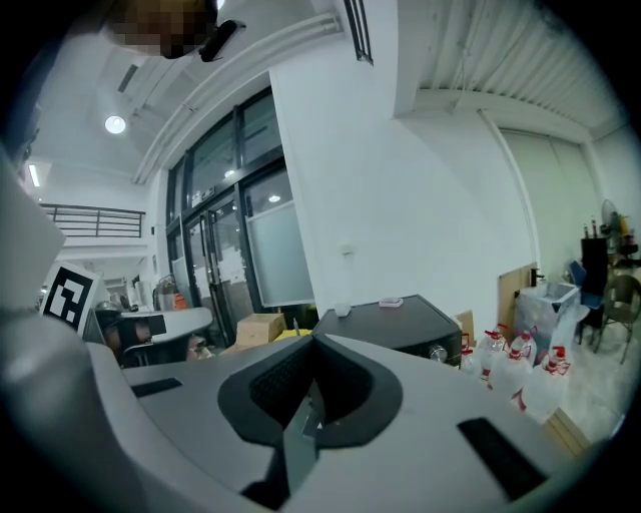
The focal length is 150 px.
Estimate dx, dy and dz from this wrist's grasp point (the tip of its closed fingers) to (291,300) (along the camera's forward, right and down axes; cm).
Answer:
(161.6, -28.8, 42.6)

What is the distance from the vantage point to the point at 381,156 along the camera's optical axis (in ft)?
3.517

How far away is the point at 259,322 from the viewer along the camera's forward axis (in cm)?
139.6

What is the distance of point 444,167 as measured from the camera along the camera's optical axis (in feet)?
3.022

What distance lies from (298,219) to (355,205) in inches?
19.33

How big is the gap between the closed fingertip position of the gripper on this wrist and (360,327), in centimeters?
58.5

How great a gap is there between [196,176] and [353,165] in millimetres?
2915

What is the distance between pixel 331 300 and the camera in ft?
4.163

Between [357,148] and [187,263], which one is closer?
[357,148]

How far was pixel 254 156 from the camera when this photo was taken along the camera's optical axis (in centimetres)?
183.6

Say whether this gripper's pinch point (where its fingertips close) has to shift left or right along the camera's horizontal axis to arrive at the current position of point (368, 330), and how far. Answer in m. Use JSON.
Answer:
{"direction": "right", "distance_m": 0.211}

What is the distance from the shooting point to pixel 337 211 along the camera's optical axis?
1.215 metres

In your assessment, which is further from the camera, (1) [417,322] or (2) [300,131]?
(2) [300,131]

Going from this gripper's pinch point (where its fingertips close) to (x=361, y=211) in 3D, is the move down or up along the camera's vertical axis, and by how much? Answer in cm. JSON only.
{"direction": "up", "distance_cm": 42.7}

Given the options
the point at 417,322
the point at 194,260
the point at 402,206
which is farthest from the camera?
the point at 194,260

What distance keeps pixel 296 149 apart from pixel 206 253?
6.477ft

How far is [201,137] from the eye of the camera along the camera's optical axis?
7.134 feet

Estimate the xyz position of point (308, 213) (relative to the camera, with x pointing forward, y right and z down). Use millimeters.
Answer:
(1288, -73, -390)

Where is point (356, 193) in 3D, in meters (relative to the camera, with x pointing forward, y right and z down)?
(1.159, 0.314, -0.528)

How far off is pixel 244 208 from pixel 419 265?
2051mm

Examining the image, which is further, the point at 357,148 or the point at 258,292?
the point at 258,292

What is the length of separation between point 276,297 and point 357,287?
1023 millimetres

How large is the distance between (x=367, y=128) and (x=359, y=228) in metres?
0.941

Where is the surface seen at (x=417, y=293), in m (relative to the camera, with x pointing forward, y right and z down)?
(1.052, 0.780, 0.267)

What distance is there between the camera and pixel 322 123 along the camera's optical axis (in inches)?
47.16

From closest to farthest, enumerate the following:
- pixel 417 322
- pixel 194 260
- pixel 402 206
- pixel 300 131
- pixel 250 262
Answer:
1. pixel 417 322
2. pixel 402 206
3. pixel 300 131
4. pixel 250 262
5. pixel 194 260

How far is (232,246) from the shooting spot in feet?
6.383
